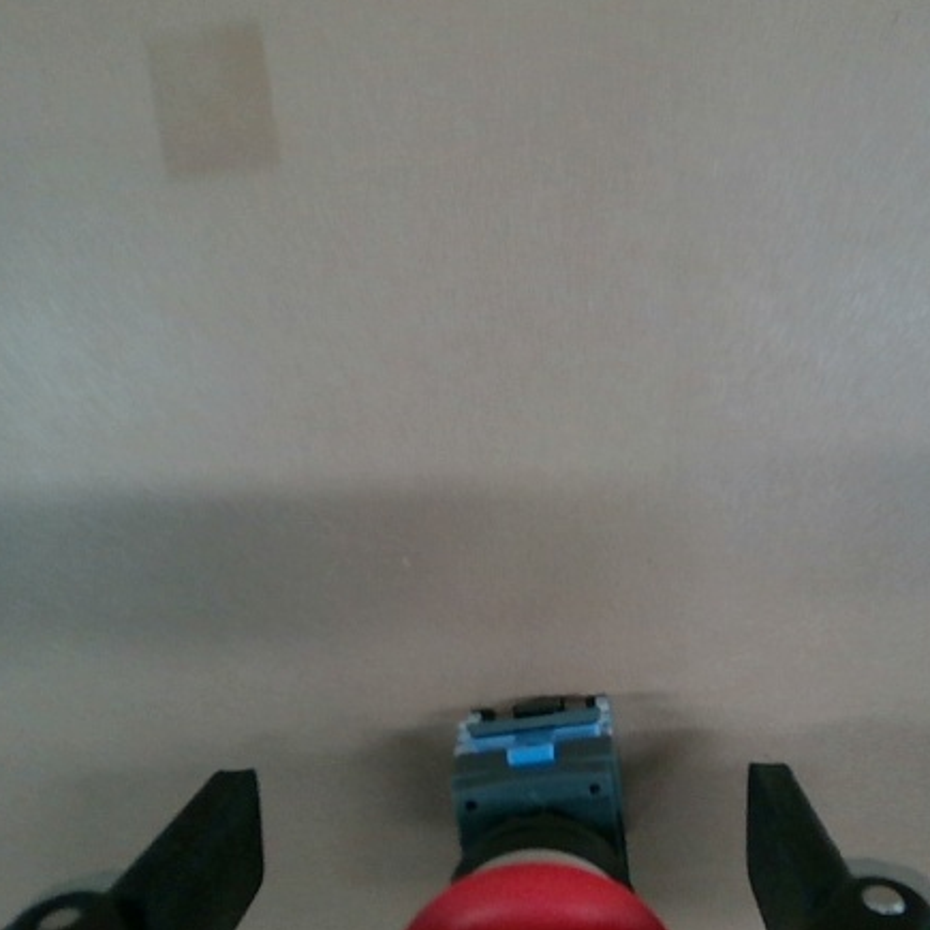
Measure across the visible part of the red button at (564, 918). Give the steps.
Physical span: about 3.2 cm
Edge pixels: (415, 918), (657, 918)
Span in the image = 657 - 415 = 242 px
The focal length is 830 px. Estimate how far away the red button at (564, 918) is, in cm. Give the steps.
Distance = focal length * physical span / span in the image = 830 * 3.2 / 242 = 11.0 cm
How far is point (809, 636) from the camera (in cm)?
16.9
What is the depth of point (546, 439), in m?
0.17
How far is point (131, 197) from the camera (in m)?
0.16
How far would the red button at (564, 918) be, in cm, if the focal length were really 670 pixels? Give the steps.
Distance = focal length * physical span / span in the image = 670 * 3.2 / 242 = 8.9 cm
